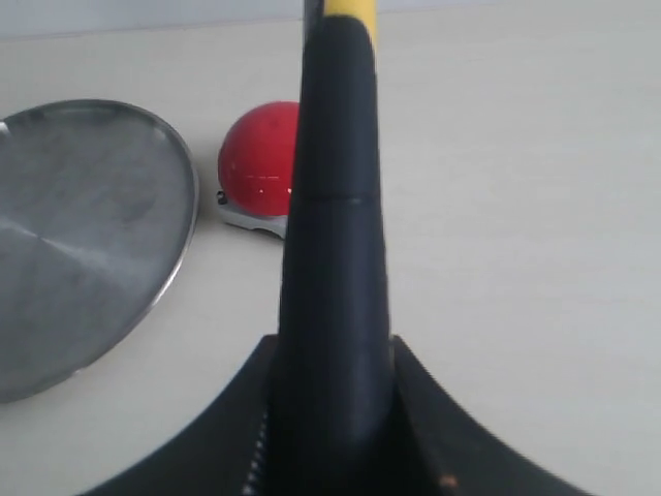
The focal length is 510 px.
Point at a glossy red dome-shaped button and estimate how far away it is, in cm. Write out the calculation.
Pixel: (255, 157)
Opposite edges: (251, 213), (261, 105)
Apparent size = sqrt((261 - 251)^2 + (213 - 105)^2) = 108 px
Actual size ≈ 7.2 cm
Depth = focal length * actual size / apparent size = 510 * 7.2 / 108 = 34.0 cm
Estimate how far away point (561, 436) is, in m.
0.273
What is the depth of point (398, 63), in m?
0.442
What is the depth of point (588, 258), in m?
0.324
